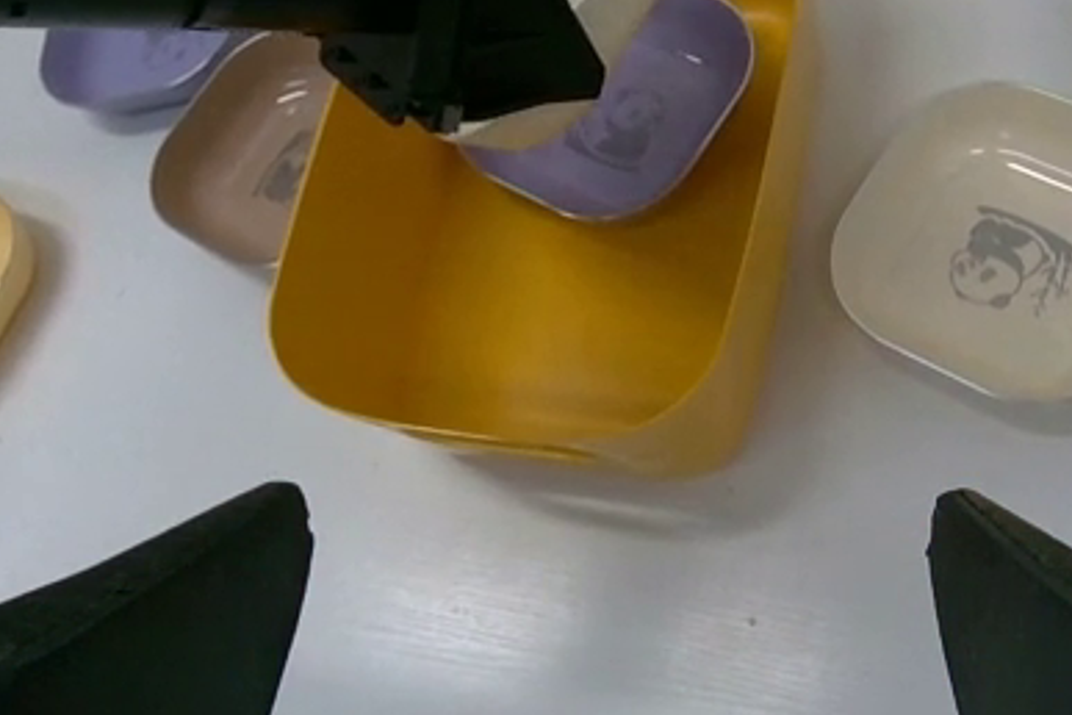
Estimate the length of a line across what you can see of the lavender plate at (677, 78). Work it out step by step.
Actual size ≈ 13.8 cm
Opposite edges: (532, 197), (747, 28)
Apparent size = √((747 - 532)² + (197 - 28)²) = 273 px
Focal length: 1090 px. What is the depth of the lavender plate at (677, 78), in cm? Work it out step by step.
Distance from the camera = focal length · actual size / apparent size = 1090 · 13.8 / 273 = 55.1 cm
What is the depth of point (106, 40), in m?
0.721
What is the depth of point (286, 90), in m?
0.660
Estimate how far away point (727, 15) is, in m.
0.552
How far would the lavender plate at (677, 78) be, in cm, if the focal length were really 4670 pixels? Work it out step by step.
Distance from the camera = focal length · actual size / apparent size = 4670 · 13.8 / 273 = 236.1 cm
